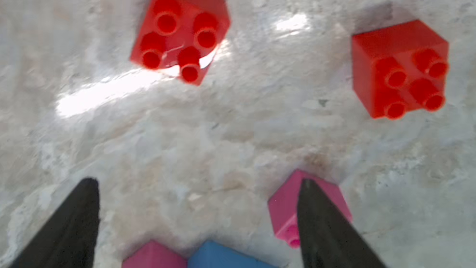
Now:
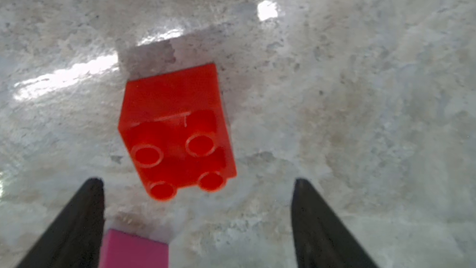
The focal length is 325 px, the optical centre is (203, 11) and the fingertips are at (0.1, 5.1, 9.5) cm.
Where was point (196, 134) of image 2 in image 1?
[434, 62]
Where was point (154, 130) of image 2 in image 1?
[398, 61]
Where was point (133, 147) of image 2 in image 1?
[388, 72]
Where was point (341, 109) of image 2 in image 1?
out of view
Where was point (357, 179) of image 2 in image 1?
out of view
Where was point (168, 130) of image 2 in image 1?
[407, 61]
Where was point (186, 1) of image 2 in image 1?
out of view
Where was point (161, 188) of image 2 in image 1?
[396, 107]
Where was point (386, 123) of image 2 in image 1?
out of view
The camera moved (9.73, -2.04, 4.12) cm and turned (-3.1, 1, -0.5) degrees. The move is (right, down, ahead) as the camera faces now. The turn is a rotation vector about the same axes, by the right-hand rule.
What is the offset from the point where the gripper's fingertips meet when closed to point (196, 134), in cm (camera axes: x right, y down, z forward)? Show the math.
In image 1: (434, 62)
Lens distortion: small
Without the rotation = (434, 62) rotated by (3.1, -1, 0.5) degrees = (424, 46)
Shift in x = 424 - 196 = 228 px
Pixels from centre = 424 - 203 = 221 px
Depth = (focal length * move right - pixels from centre * move ahead) / shift = (325 * 9.73 - 221 * 4.12) / 228 = (3162.25 - 910.52) / 228 = 2251.73 / 228 = 9.9 cm
Right of the camera: about -0.2 cm
Down from the camera: about 3.5 cm
Offset = (right, down, depth) - fingertips = (-0.2, 3.5, 9.9) - (0.1, 5.1, 9.5) = (-0.3, -1.6, 0.4) cm
Between the fingers? maybe
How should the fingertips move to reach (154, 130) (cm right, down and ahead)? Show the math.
In image 1: (398, 61)
Lens distortion: small
Without the rotation = (398, 61) rotated by (3.1, -1, 0.5) degrees = (389, 44)
Shift in x = 389 - 154 = 235 px
Pixels from centre = 389 - 203 = 186 px
Depth = (focal length * move right - pixels from centre * move ahead) / shift = (325 * 9.73 - 186 * 4.12) / 235 = (3162.25 - 766.32) / 235 = 2395.93 / 235 = 10.2 cm
Right of the camera: about -1.5 cm
Down from the camera: about 3.5 cm
Offset = (right, down, depth) - fingertips = (-1.5, 3.5, 10.2) - (0.1, 5.1, 9.5) = (-1.6, -1.6, 0.7) cm
Between the fingers? maybe
